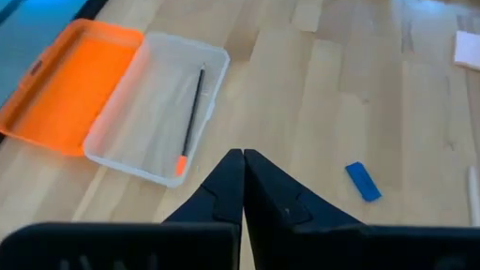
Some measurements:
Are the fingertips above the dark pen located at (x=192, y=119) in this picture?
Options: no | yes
no
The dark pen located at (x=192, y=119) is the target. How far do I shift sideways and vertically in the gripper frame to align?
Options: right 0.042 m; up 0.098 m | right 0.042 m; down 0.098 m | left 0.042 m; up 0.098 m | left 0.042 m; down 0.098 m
left 0.042 m; down 0.098 m
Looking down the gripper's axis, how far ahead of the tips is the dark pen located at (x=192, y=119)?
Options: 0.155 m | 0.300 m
0.300 m
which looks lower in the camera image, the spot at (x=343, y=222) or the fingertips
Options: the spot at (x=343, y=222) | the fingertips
the spot at (x=343, y=222)
